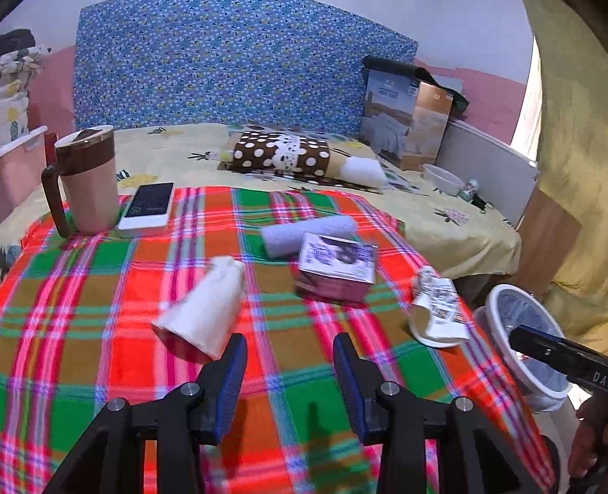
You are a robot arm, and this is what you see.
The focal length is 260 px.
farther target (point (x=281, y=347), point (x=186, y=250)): point (x=186, y=250)
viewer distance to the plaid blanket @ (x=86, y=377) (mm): 124
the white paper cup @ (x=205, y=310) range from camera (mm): 175
